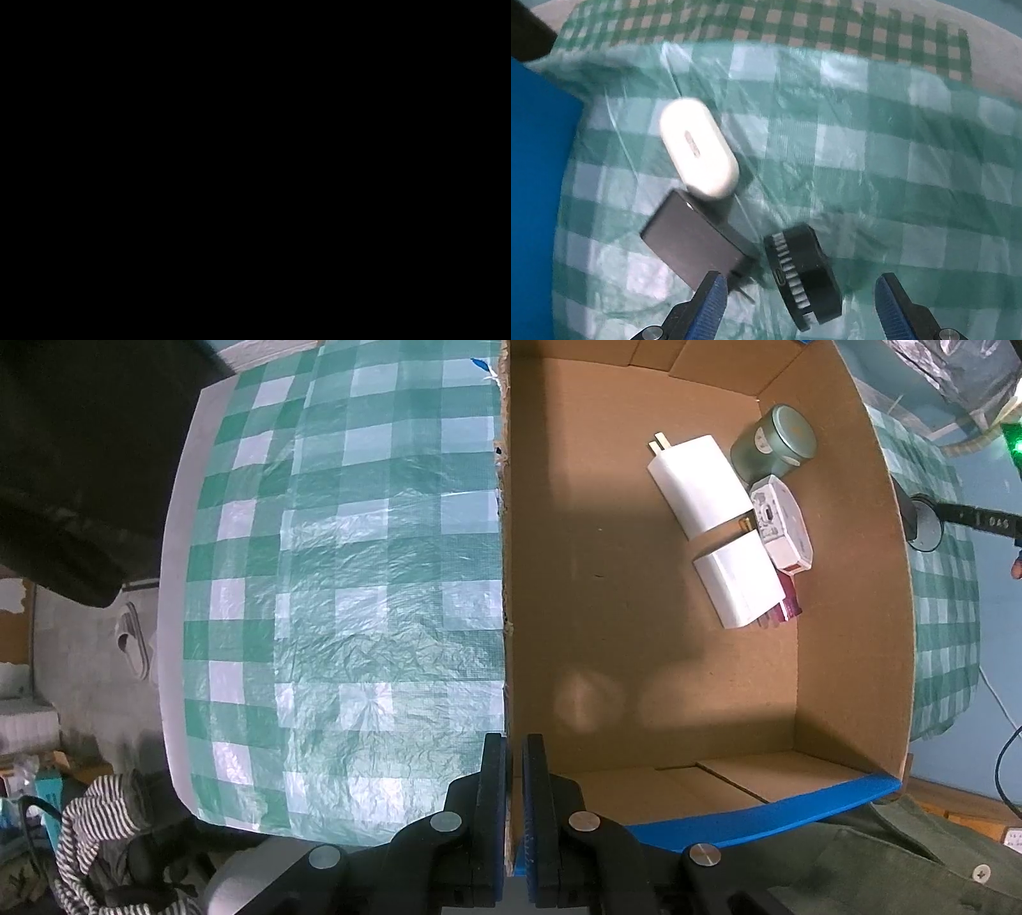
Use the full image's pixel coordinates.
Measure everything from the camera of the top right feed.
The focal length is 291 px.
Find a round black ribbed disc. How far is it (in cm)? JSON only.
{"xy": [802, 272], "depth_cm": 13.6}
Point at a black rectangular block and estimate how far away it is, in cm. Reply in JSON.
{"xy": [692, 240], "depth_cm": 15.3}
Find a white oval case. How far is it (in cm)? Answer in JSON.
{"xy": [699, 148], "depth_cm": 17.0}
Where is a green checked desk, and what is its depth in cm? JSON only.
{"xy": [905, 191], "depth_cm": 19.6}
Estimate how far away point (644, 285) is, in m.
0.19
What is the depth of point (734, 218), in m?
0.19
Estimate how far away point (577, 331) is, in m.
0.19
